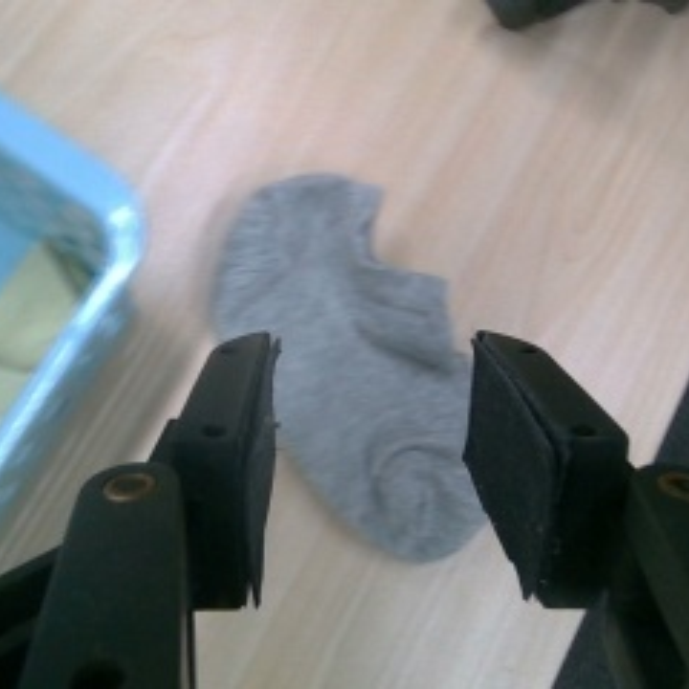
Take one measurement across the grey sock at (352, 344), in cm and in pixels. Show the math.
Actual size ≈ 14.8 cm
Edge pixels: (262, 189), (466, 539)
Size in pixels = √((466 − 262)² + (539 − 189)²) = 405 px
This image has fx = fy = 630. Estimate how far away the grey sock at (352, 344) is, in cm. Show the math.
Depth = focal length × actual size / size in pixels = 630 × 14.8 / 405 = 23.0 cm
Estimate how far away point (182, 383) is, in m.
0.223
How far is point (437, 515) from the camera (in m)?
0.225
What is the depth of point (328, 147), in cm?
24.3
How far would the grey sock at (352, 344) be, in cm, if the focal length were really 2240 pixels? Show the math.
Depth = focal length × actual size / size in pixels = 2240 × 14.8 / 405 = 81.9 cm
